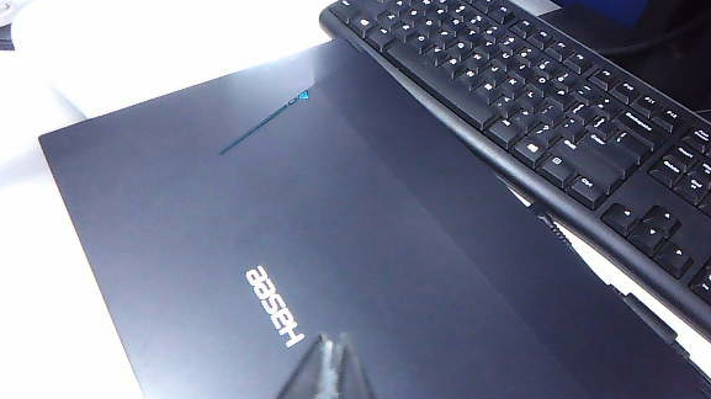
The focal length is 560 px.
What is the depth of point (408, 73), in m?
0.45
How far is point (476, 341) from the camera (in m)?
0.29
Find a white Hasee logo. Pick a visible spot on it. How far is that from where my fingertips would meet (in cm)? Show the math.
Where the fingertips would meet: pixel (331, 343), depth ~ 9.6 cm
White Hasee logo: pixel (274, 304), depth ~ 29.5 cm
Ahead = object depth - fingertip depth = 29.5 - 9.6 = 19.9 cm
Right of the fingertips ~ -4.9 cm
Down from the fingertips ~ 5.7 cm
Distance = sqrt(ahead**2 + right**2 + down**2) = sqrt(19.9**2 + (-4.9)**2 + 5.7**2) = 21.3 cm
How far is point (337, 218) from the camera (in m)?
0.34
